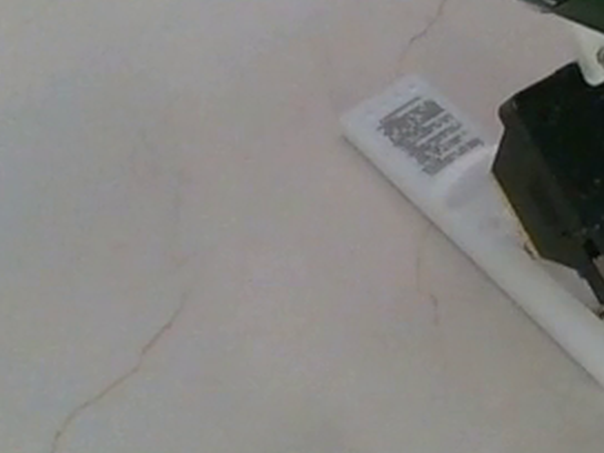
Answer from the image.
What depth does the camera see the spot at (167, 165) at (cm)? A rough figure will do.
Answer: ~44 centimetres
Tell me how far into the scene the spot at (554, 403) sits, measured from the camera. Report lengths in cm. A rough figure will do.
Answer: ~33 centimetres
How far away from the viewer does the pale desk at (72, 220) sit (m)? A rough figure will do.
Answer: ~0.42 metres
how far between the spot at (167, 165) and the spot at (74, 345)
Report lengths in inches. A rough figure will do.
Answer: ~4 inches
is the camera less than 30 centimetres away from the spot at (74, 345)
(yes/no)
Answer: no
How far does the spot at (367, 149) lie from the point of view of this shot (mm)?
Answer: ~409 millimetres
